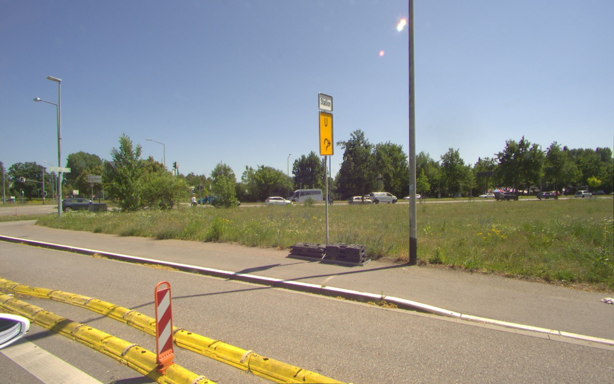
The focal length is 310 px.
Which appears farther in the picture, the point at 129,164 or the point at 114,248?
the point at 129,164

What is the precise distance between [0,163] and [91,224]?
11.5 metres

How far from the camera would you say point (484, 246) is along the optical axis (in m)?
7.44

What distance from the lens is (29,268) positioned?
701 cm

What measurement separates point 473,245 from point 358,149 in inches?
1473

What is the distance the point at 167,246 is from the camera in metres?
9.24

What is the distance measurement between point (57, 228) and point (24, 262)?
28.7 ft

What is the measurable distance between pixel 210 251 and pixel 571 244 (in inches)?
336

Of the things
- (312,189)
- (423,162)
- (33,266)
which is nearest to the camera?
(33,266)

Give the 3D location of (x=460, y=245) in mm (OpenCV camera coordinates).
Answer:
(4000, 1198, 8185)

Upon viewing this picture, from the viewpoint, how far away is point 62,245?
984cm

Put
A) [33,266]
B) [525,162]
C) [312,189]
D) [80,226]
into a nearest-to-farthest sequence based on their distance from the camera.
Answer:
1. [33,266]
2. [80,226]
3. [525,162]
4. [312,189]

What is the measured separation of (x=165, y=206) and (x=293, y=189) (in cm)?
4813

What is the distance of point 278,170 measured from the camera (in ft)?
225

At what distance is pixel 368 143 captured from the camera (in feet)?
153

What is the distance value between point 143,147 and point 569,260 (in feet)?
87.0

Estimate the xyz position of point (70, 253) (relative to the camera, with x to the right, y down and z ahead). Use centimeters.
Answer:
(-675, 153, 893)

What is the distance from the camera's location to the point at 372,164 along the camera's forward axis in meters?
43.2

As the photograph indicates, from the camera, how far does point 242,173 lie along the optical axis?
69.9m

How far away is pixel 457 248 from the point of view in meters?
7.80

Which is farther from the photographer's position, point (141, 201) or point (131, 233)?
point (141, 201)

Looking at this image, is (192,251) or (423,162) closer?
(192,251)

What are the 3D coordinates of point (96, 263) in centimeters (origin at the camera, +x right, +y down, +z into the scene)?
(-511, 153, 759)
